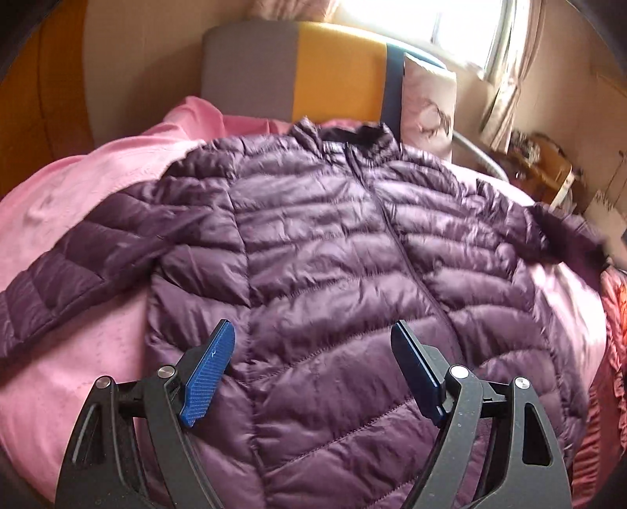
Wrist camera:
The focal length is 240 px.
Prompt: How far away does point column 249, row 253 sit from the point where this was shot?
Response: 206 millimeters.

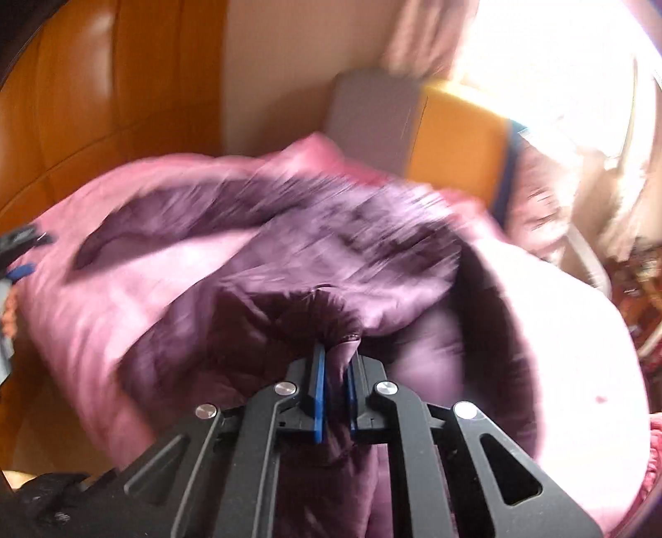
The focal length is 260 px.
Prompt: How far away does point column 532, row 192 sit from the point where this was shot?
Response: 721 millimeters.

